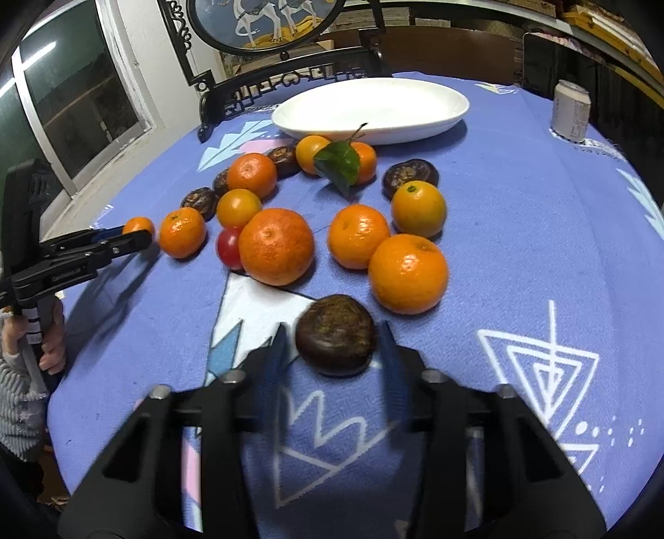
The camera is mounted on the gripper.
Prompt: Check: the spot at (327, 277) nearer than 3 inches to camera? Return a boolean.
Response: False

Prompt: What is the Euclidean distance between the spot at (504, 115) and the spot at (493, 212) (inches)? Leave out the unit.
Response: 10.5

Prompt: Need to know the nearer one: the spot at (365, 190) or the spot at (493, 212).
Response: spot at (493, 212)

